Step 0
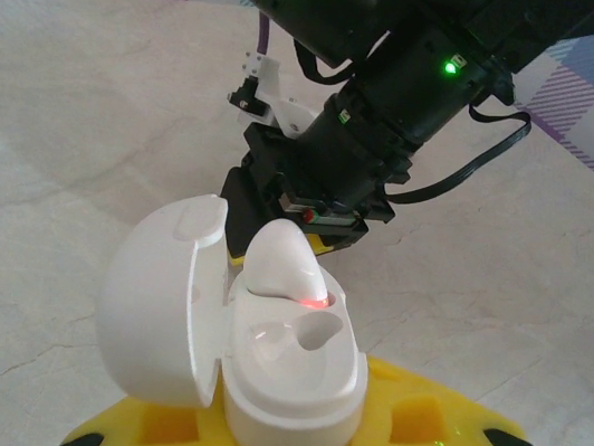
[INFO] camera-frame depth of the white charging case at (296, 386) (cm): 6.1
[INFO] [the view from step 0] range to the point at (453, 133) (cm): 59.9
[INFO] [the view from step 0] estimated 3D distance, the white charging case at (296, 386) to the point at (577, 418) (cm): 37.2
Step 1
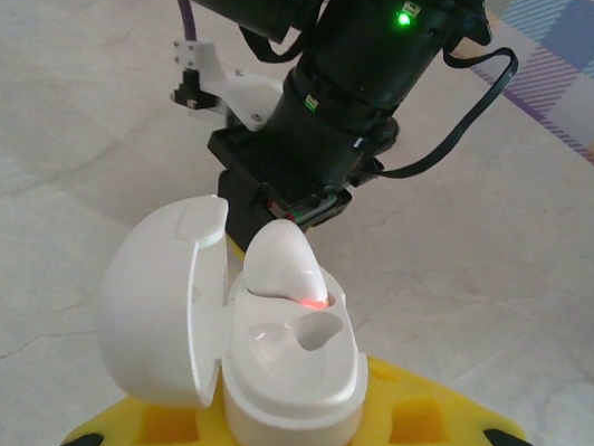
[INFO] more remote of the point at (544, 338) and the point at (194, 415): point at (544, 338)
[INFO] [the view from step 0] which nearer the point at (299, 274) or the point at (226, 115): point at (299, 274)
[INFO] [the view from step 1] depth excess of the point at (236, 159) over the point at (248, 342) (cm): 16.2
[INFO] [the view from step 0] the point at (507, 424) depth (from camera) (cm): 6.3
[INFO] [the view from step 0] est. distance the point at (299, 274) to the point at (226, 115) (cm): 40.6
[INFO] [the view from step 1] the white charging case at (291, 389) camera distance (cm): 6.0
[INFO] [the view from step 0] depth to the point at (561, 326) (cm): 40.3
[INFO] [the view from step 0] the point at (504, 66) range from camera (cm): 19.9
